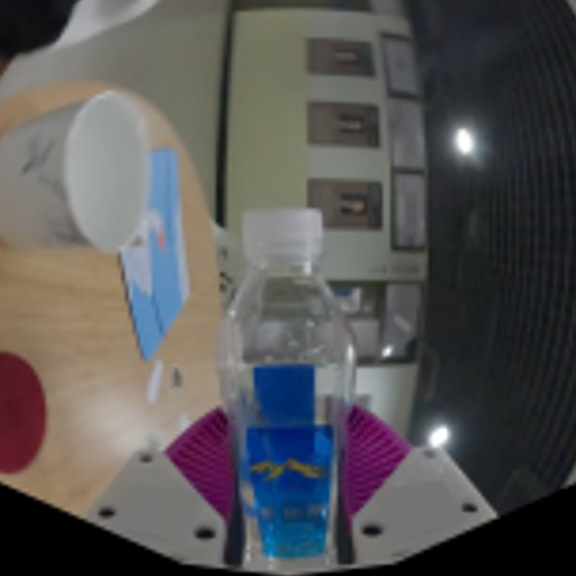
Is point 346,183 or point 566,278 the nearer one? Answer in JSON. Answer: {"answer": "point 566,278"}
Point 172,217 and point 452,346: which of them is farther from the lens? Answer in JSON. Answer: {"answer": "point 452,346"}
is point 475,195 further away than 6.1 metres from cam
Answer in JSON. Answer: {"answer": false}
